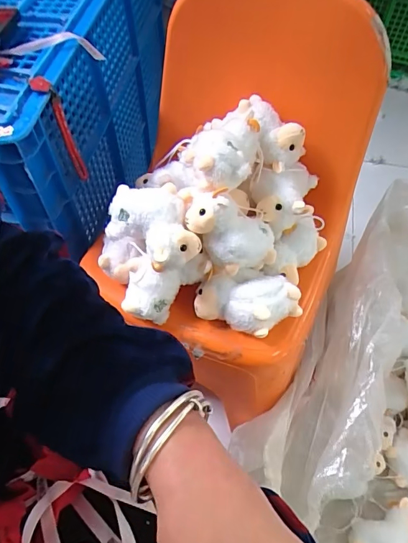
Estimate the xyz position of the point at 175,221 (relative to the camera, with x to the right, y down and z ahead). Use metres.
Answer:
(-0.033, -0.057, 0.475)

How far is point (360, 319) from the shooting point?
2.071 feet

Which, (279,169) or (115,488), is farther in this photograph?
(279,169)

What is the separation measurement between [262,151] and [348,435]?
1.296 feet

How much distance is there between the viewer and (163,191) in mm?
492

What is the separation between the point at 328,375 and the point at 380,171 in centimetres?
77.1

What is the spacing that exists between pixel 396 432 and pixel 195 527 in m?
0.64

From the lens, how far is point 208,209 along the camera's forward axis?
18.49 inches

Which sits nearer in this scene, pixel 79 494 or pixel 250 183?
pixel 79 494

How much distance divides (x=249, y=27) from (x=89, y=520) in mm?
680

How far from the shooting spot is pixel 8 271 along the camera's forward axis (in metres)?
0.29

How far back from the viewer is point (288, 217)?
546 mm

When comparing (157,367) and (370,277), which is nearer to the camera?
(157,367)

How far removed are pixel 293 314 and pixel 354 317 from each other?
0.536 feet

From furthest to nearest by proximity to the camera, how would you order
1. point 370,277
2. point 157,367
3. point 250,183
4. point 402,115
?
point 402,115 → point 370,277 → point 250,183 → point 157,367

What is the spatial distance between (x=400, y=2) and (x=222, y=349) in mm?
1308

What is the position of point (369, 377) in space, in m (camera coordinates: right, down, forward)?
(0.227, 0.146, 0.577)

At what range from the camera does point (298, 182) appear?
1.855ft

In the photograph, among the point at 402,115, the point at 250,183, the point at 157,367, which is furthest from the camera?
the point at 402,115

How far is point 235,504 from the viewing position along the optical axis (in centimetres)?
21.3

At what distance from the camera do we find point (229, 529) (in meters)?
0.20

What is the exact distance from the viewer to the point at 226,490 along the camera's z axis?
0.22 metres

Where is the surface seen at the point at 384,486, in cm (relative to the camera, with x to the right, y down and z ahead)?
(31.5, 37.5, 73.3)
